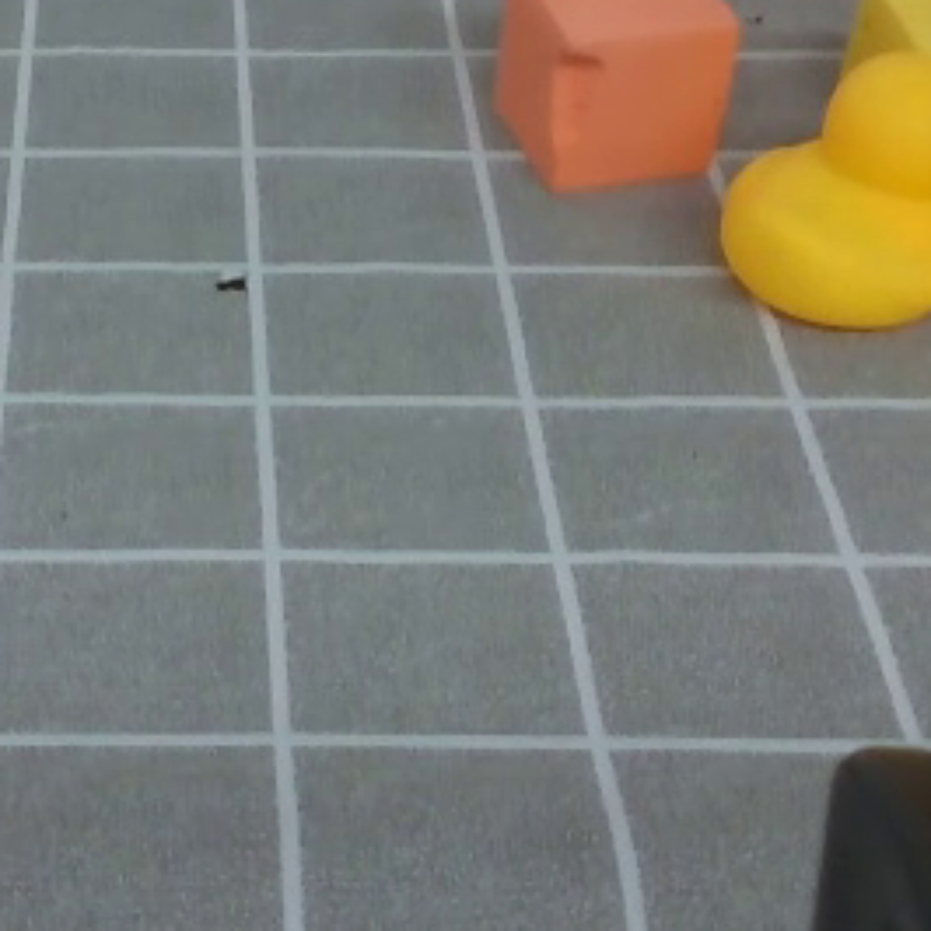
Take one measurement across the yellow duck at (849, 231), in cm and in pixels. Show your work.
Actual span ≈ 5.3 cm
Opposite edges: (844, 328), (860, 69)
Apparent span = √((860 − 844)² + (328 − 69)²) = 259 px
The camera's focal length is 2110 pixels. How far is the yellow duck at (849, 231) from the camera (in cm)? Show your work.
Depth = focal length × actual span / apparent span = 2110 × 5.3 / 259 = 43.2 cm
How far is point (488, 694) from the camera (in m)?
0.352
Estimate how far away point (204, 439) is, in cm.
40.1
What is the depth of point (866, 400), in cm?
40.9
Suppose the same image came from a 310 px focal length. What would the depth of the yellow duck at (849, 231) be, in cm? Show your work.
Depth = focal length × actual span / apparent span = 310 × 5.3 / 259 = 6.3 cm
